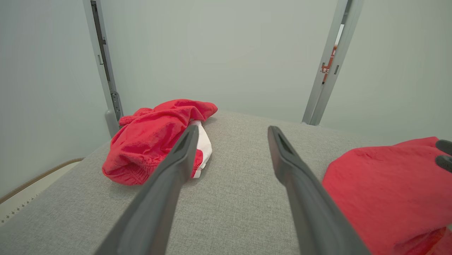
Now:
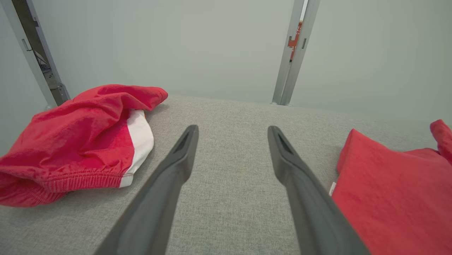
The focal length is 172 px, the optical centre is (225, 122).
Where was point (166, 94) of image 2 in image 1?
[216, 109]
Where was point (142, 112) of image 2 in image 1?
[200, 122]
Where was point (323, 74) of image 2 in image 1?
[355, 99]
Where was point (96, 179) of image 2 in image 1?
hidden
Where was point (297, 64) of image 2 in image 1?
[329, 88]
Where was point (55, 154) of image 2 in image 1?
[152, 148]
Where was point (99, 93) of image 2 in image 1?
[175, 105]
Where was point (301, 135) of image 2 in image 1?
[335, 153]
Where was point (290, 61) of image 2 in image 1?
[322, 84]
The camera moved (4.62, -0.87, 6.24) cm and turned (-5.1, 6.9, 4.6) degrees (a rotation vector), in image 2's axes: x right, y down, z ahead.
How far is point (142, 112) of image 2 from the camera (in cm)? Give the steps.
Match in image 1: (200, 122)
Lens distortion: small
Corrected for the turn = (200, 122) rotated by (5.1, -6.9, -4.6) degrees = (178, 109)
Disparity in x = 178 - 142 = 36 px
Pixels from centre = 178 - 225 = -47 px
Depth = (focal length * move right - pixels from centre * move ahead) / disparity = (172 * 4.62 - (-47) * 6.24) / 36 = (794.64 - (-293.28)) / 36 = 1087.92 / 36 = 30.2 cm
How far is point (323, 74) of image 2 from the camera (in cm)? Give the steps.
Match in image 1: (355, 99)
Lens distortion: small
Corrected for the turn = (355, 99) rotated by (5.1, -6.9, -4.6) degrees = (324, 77)
Disparity in y = 77 - 74 = 3 px, too small to triangulate
Depth: about 65.9 cm
